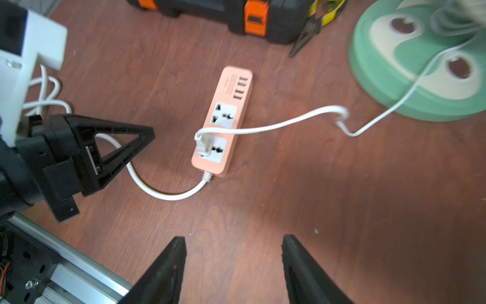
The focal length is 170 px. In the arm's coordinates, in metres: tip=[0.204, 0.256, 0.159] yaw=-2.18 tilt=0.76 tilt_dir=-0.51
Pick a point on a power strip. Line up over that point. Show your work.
Power strip: at (233, 89)
Going straight down, the gripper lands at: (247, 222)
Offset right in the picture: about -0.018 m
Offset up in the picture: about 0.180 m
Picture right, in the arm's axes = (cos(yaw), sin(yaw)) = (cos(-2.18), sin(-2.18)) = (-0.572, -0.820)
Picture up, in the arm's axes = (-sin(yaw), cos(yaw)) = (0.820, -0.572)
Move = offset right * picture right + offset up * picture up = -0.018 * (-0.572, -0.820) + 0.180 * (0.820, -0.572) = (0.158, -0.088) m
Goal = tip + move = (0.204, 0.256) + (0.158, -0.088) = (0.362, 0.168) m
Distance to move = sqrt(0.158^2 + (-0.088)^2) = 0.181 m
Lined up before moving (within 0.02 m)? 0.181 >= 0.02, so no
